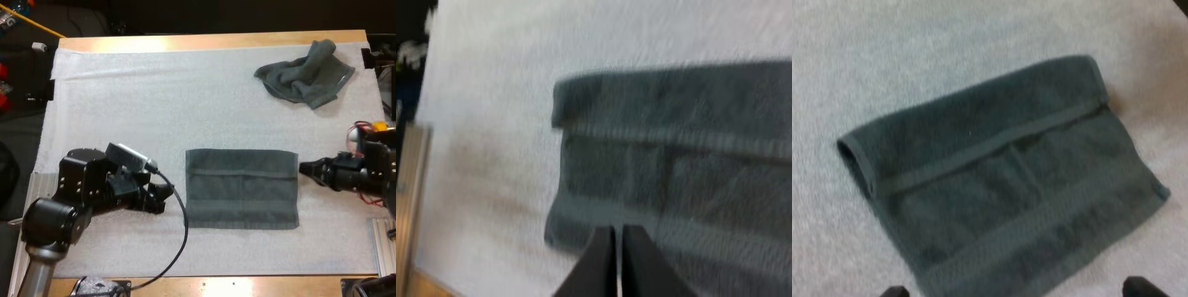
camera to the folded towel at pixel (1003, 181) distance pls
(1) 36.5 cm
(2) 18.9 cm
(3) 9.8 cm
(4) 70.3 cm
(1) 36.5 cm
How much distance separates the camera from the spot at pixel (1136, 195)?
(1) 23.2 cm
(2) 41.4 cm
(2) 41.4 cm
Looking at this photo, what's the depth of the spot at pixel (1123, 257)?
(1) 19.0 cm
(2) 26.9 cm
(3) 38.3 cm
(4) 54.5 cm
(3) 38.3 cm
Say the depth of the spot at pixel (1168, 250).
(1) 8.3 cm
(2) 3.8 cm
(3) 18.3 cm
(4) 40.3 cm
(4) 40.3 cm
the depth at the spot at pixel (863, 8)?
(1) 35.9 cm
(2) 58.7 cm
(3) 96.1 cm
(1) 35.9 cm
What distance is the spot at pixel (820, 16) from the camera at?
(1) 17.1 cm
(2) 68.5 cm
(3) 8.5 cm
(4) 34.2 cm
(4) 34.2 cm
